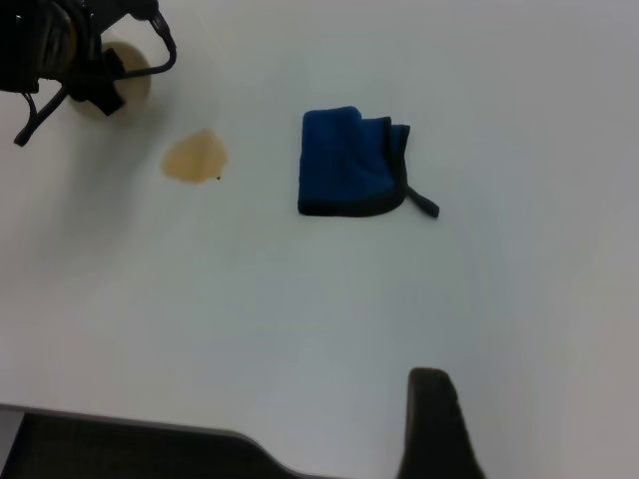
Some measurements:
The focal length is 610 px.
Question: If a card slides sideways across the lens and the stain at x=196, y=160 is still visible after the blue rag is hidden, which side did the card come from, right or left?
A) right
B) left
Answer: A)

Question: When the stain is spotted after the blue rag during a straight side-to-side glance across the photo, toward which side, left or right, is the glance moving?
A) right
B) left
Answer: B)

